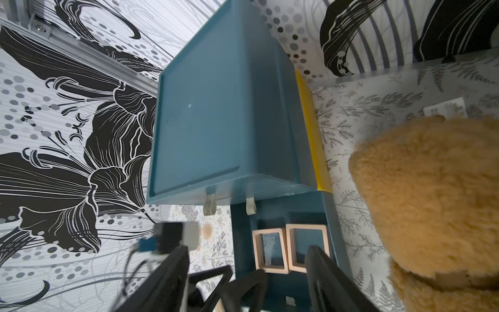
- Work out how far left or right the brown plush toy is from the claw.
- right by 13.7 cm
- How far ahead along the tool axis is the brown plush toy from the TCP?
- 5.4 cm
